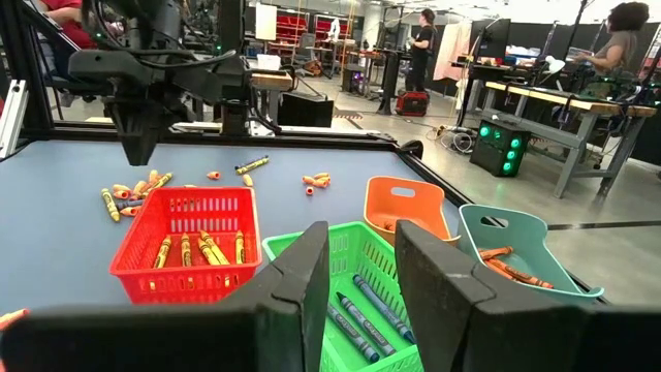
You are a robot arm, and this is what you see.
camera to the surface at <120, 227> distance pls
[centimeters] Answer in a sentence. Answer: Its depth is about 39.7 cm.
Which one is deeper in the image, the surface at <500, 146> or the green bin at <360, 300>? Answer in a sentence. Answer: The surface at <500, 146> is deeper.
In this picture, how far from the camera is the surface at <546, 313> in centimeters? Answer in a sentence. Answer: The camera is 4.2 cm from the surface at <546, 313>.
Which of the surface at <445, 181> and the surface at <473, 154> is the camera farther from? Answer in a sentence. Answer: The surface at <473, 154> is further.
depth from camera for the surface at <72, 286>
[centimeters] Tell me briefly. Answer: Approximately 30.3 cm.
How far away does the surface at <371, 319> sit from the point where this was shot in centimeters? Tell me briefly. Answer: Roughly 30.1 cm from the viewpoint.
